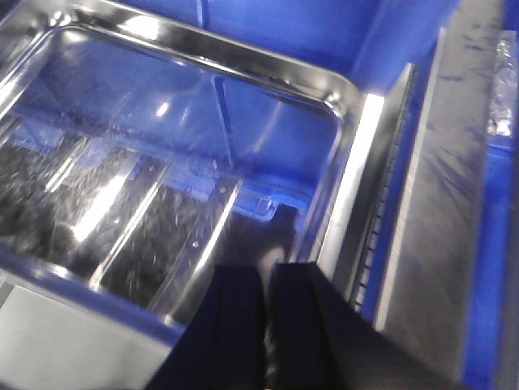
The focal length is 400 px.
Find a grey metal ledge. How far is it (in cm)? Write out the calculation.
Pixel: (430, 211)
Opposite edges: (405, 179), (481, 190)
Size in the image = sqrt((481 - 405)^2 + (190 - 179)^2) = 77 px
Actual size: about 4.2 cm
Distance = focal length * actual size / size in the image = 400 * 4.2 / 77 = 21.8 cm
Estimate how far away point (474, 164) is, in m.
0.234
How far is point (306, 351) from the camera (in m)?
0.079
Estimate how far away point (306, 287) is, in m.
0.099
